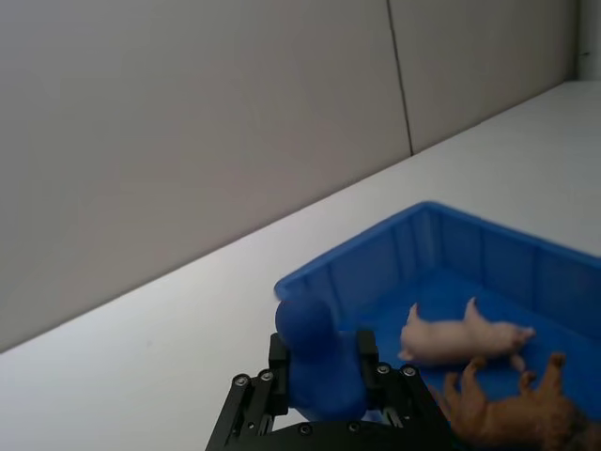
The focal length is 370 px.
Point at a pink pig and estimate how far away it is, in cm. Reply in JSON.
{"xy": [439, 342], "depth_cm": 26.0}
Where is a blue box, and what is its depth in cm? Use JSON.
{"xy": [435, 256], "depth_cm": 36.9}
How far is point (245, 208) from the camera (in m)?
0.57
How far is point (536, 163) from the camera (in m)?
0.51
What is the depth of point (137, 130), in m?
0.47
